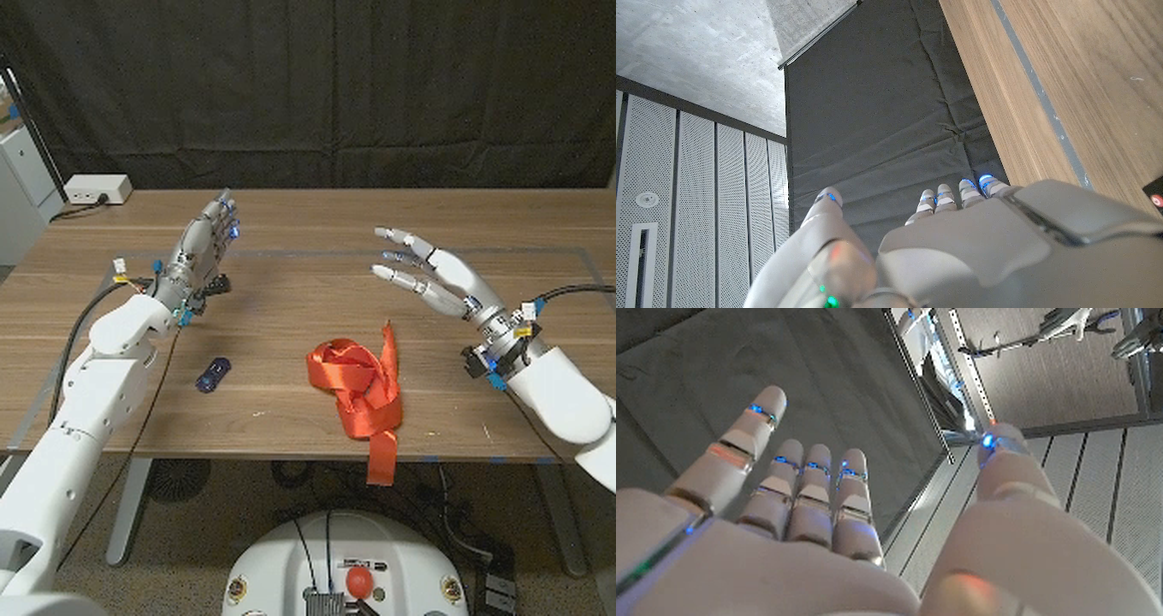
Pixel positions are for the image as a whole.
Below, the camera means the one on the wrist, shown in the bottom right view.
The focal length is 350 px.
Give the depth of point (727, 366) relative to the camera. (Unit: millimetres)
It's 754 mm away.
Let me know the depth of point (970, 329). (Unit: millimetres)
About 2110 mm.
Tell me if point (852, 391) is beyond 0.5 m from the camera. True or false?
True
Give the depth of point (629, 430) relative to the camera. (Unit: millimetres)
I'd say 623 mm.
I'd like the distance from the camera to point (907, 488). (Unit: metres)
Approximately 1.201 m.
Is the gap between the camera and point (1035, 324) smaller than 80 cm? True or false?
False
